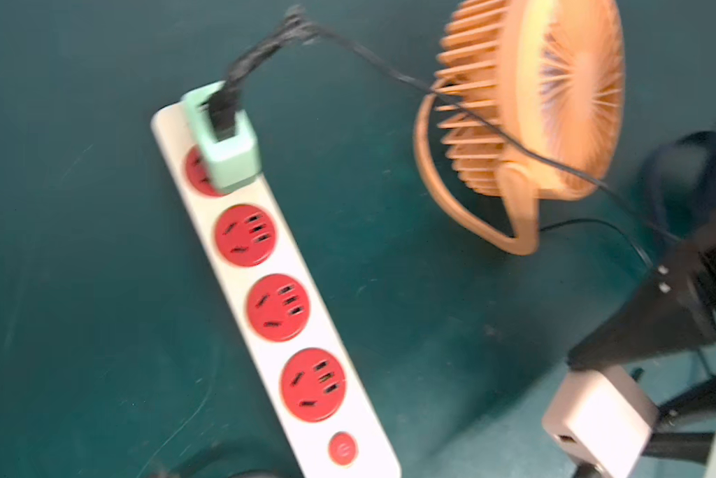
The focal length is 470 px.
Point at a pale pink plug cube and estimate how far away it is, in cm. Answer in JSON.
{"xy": [598, 420], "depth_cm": 21.3}
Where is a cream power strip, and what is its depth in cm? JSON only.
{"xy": [273, 303], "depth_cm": 26.2}
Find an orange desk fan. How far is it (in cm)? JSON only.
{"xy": [535, 85], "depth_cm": 24.1}
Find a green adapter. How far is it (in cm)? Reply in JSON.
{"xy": [228, 148], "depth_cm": 23.8}
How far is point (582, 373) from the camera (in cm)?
22.8
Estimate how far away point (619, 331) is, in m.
0.216
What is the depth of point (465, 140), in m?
0.279
